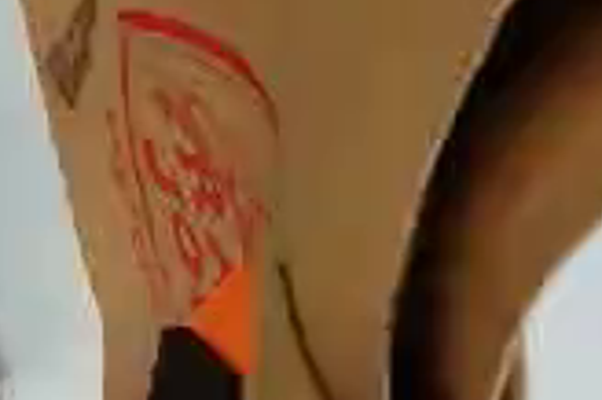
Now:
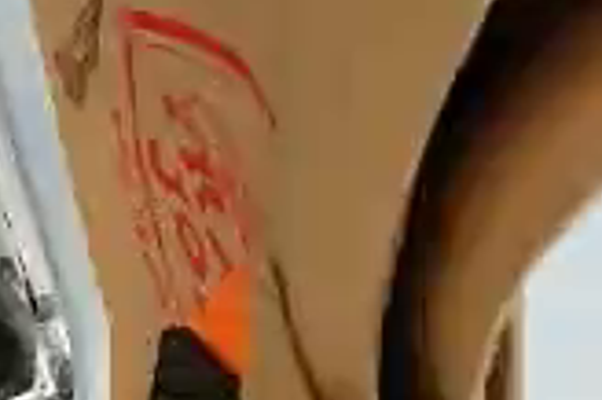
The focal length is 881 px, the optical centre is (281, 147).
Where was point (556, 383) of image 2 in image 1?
out of view
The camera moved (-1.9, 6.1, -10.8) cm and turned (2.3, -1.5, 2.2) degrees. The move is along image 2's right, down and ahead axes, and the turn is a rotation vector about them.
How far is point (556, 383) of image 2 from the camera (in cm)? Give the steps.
In image 1: out of view, so can't triangulate
Depth ≈ 100.8 cm
